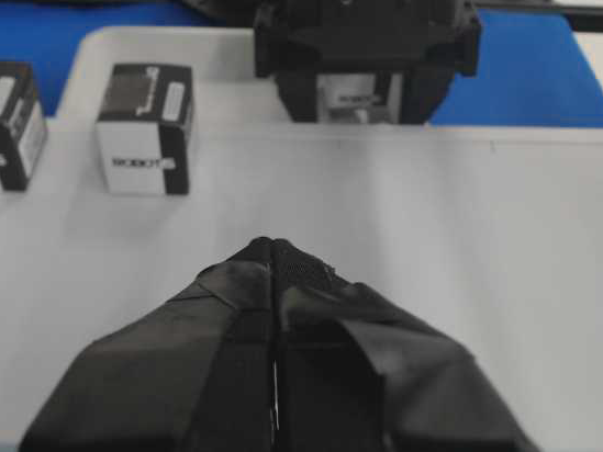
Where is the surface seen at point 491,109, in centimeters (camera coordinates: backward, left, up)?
(-61.3, -16.5, 10.2)

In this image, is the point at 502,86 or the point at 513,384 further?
the point at 502,86

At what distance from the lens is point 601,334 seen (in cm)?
37.1

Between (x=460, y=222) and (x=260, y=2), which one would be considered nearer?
(x=460, y=222)

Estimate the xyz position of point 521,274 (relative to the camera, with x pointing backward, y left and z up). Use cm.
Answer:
(-39.7, -12.4, -2.8)

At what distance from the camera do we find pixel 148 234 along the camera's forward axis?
40.2 cm

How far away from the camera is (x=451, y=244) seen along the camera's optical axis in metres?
0.41

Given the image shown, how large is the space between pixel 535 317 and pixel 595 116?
0.31 m

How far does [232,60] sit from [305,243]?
281 mm

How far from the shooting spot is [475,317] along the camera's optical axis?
14.74 inches

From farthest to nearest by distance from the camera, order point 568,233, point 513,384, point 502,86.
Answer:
point 502,86 > point 568,233 > point 513,384

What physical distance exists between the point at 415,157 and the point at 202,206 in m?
0.15

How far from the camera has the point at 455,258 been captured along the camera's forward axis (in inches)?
15.86

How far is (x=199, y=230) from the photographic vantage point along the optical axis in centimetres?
40.6

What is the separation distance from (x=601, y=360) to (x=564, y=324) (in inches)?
1.03

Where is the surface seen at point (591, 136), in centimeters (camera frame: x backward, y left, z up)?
(-48.7, -20.0, 6.2)

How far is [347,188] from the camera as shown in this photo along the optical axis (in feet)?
1.44

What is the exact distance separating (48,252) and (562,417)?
0.28m

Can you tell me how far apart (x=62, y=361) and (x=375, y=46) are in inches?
9.99

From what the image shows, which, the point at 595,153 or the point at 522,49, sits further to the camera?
the point at 522,49

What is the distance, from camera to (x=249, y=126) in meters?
0.47

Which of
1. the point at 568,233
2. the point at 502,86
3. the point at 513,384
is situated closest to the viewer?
the point at 513,384

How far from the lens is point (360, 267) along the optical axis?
1.295ft
